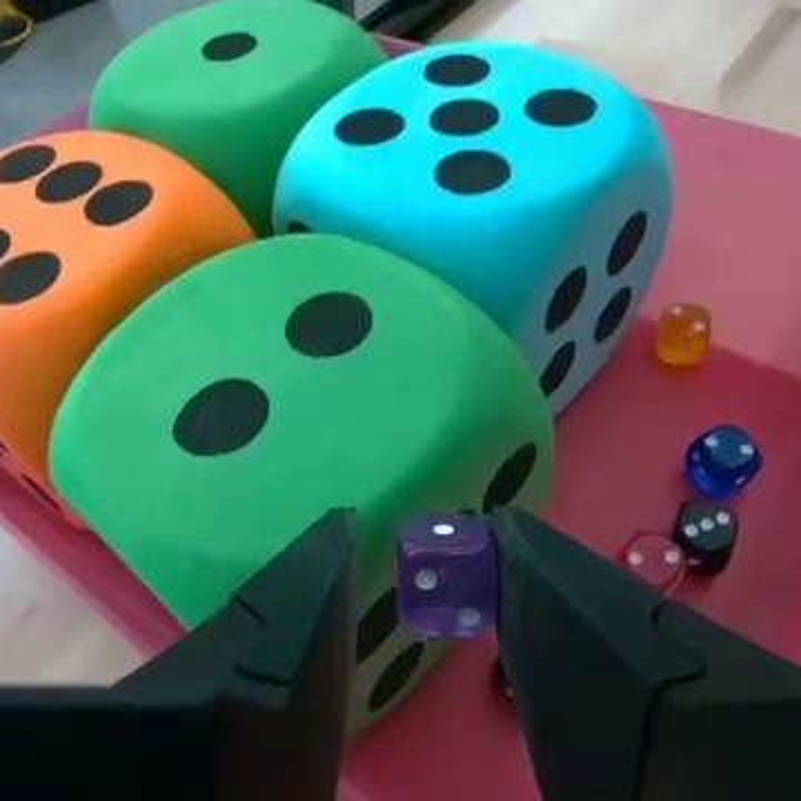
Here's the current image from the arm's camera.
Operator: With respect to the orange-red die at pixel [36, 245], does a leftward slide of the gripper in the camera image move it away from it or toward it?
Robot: toward it
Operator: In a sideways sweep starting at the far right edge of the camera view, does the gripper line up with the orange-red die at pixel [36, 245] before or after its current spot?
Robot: after
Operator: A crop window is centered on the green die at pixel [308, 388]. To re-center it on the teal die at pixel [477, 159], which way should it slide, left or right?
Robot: right
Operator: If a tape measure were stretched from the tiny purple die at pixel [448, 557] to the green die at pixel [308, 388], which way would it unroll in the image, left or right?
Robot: left
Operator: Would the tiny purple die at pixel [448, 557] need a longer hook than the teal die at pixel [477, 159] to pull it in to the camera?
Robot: no
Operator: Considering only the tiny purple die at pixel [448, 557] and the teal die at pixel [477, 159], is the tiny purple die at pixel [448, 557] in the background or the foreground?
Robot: the foreground
